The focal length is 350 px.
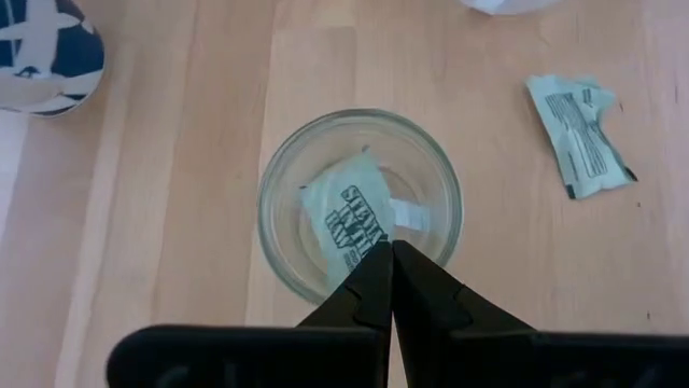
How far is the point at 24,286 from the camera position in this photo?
170 millimetres

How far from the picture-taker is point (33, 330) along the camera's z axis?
165 millimetres

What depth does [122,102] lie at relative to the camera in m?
0.185

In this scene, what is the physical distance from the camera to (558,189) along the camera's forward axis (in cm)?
15.7

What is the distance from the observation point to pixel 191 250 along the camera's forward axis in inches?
6.55

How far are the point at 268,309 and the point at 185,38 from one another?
0.151 metres

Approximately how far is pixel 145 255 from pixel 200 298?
35mm

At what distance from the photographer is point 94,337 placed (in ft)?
0.532

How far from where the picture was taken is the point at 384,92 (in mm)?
173

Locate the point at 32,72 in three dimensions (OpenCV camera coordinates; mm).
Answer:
(-143, -57, 157)

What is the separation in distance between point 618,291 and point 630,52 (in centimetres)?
11.4

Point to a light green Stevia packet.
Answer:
[343,213]

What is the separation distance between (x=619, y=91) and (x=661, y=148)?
0.032 m

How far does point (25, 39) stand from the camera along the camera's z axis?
148 millimetres

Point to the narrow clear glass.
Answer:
(278, 250)

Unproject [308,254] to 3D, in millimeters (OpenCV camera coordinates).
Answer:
(-13, 20, 119)

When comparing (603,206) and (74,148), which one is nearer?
(603,206)

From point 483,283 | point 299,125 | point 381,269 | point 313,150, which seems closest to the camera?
point 381,269

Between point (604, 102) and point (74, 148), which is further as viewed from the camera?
point (74, 148)
